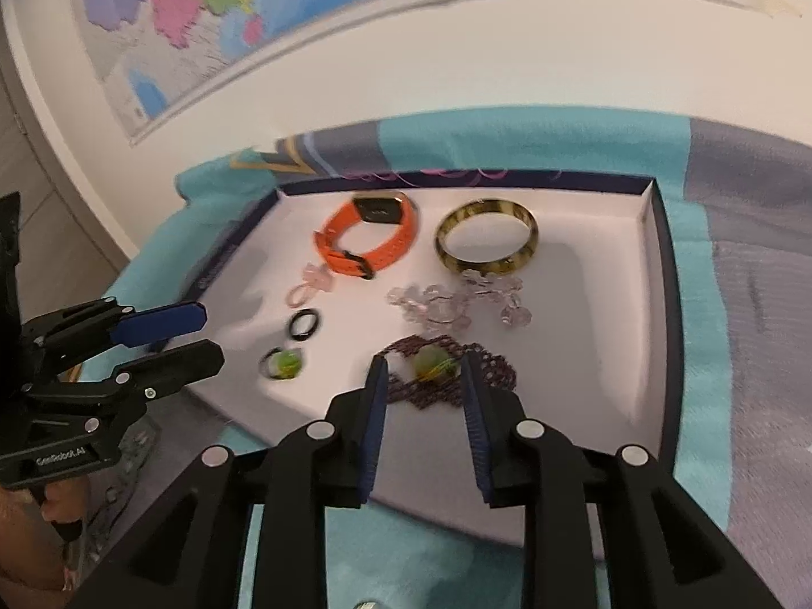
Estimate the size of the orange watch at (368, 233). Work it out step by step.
True size ≈ 6.7 cm
Endpoints: (330, 269), (408, 198)
Size in pixels = sqrt((408 - 330)^2 + (269 - 198)^2) = 105 px
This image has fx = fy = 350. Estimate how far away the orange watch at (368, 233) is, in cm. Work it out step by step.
Distance from the camera = focal length * true size / size in pixels = 350 * 6.7 / 105 = 22.3 cm
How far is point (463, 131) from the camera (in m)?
0.257
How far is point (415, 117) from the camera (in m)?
0.274
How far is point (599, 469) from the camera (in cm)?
6.7
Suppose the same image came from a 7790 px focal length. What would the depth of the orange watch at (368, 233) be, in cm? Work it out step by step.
Distance from the camera = focal length * true size / size in pixels = 7790 * 6.7 / 105 = 497.1 cm
